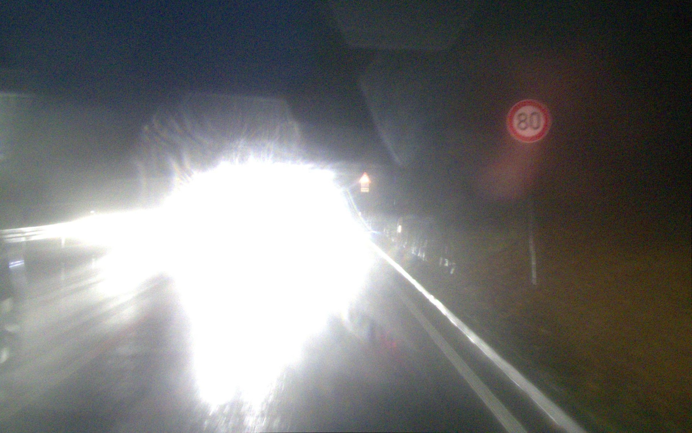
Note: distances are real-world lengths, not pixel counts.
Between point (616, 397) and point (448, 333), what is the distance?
5.08m

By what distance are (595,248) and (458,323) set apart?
13.0 feet

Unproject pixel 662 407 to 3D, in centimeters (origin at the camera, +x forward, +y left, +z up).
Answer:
(845, -218, -133)

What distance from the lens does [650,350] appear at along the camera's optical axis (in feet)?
35.5

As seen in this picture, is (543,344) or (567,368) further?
(543,344)

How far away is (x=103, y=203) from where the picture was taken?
34.5 meters

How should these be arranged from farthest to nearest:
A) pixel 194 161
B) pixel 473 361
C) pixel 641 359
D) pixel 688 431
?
pixel 194 161 → pixel 473 361 → pixel 641 359 → pixel 688 431

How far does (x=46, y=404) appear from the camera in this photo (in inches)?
360

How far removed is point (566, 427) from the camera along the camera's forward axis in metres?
8.24

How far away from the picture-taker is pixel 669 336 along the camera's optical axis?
10.7m

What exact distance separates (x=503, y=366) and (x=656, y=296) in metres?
2.70

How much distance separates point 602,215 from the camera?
67.1ft

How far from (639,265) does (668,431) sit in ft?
24.2

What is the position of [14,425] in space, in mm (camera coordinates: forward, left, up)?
(8328, 2216, -1430)

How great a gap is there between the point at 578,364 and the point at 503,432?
269 centimetres

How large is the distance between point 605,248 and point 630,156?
4434 millimetres

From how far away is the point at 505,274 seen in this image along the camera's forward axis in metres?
19.9

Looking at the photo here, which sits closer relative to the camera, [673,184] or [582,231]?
[673,184]

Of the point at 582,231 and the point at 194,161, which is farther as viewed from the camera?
the point at 194,161

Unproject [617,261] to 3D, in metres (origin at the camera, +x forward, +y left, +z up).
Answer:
(16.29, -3.61, -0.64)

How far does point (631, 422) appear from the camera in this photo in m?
8.02

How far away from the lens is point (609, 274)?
15.7 meters

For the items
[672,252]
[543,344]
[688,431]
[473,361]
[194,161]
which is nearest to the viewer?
[688,431]
